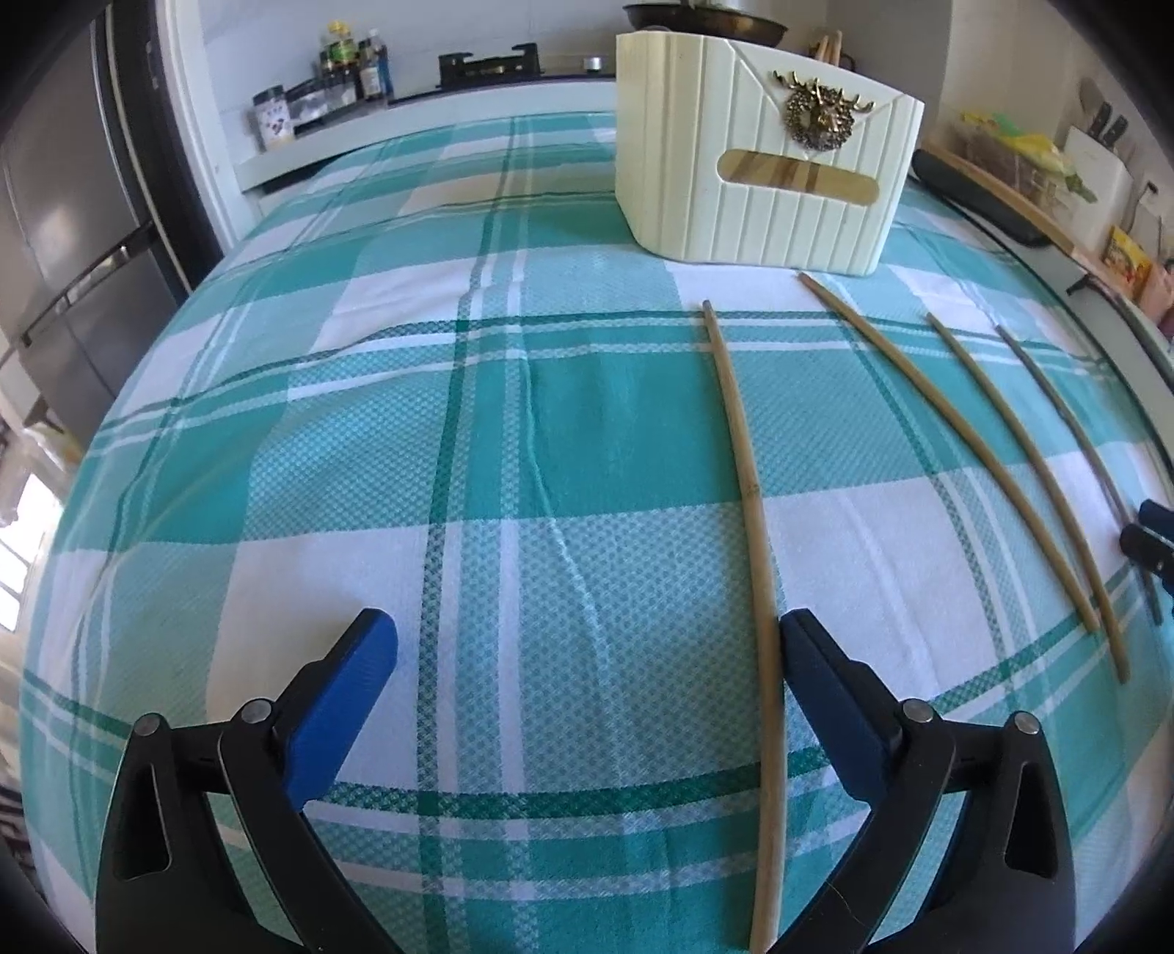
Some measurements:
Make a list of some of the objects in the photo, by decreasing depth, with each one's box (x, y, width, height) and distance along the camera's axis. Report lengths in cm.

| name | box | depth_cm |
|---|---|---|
| teal checkered tablecloth | [21, 114, 1153, 840] | 16.1 |
| wooden stick | [703, 300, 84, 654] | 8.3 |

